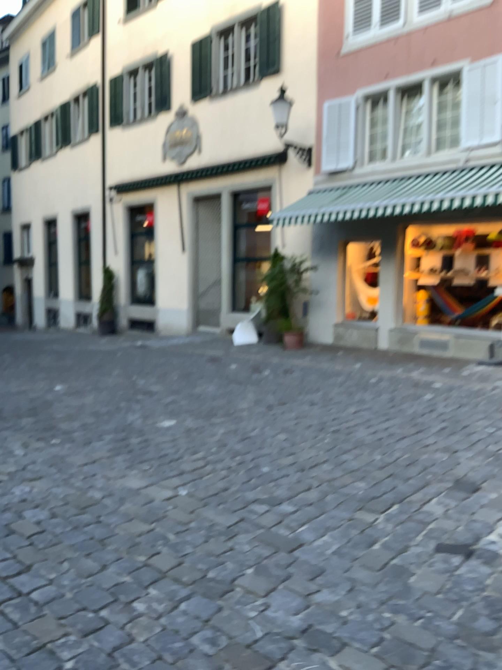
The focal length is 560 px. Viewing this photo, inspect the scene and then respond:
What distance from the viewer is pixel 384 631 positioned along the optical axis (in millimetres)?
2086

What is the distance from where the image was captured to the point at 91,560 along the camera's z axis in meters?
2.51

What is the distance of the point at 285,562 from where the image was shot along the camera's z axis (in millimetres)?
2555

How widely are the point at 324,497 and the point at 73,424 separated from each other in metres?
2.39

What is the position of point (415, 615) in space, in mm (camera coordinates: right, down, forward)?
(645, 1116, 2189)

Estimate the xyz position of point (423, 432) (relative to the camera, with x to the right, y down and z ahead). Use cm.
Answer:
(147, 88, 478)

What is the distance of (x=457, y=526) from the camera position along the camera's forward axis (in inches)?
117

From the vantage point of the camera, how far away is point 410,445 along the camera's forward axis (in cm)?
440

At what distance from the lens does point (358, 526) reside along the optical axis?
2.96m

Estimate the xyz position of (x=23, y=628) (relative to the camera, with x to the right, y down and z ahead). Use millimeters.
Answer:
(-801, 1063, 1993)

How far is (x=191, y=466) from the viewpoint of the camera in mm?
3824

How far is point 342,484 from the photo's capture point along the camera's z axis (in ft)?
11.6

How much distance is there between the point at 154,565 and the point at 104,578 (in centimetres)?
22

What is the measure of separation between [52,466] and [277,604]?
6.74 ft

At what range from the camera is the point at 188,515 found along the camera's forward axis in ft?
9.92

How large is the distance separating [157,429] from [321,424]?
4.71 feet

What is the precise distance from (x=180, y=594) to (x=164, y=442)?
2.12 m
